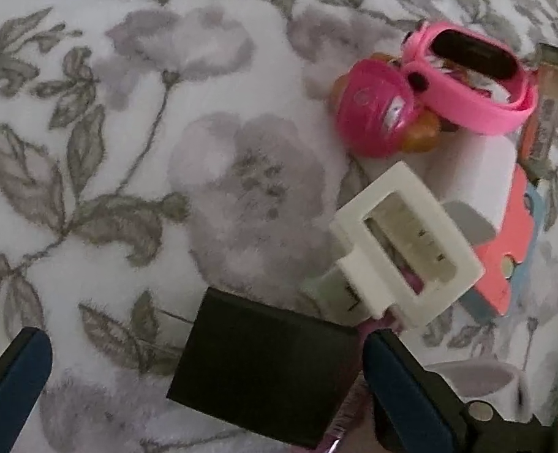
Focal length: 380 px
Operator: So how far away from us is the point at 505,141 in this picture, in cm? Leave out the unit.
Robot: 13.0
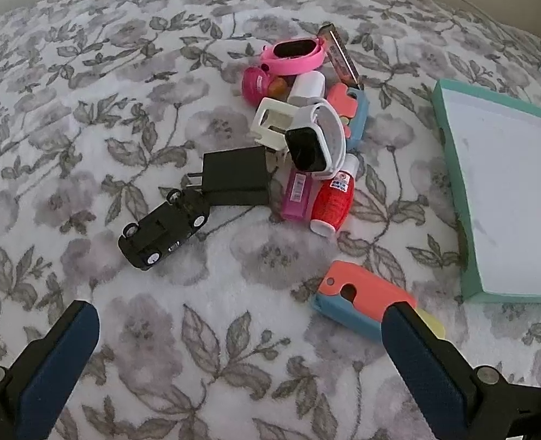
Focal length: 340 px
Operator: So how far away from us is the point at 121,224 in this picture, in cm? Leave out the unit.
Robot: 26.3
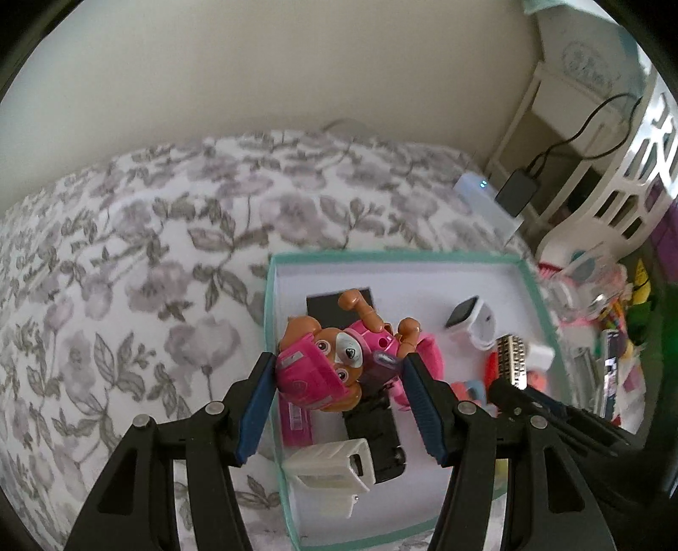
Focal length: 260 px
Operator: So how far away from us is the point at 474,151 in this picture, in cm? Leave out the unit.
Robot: 45.8
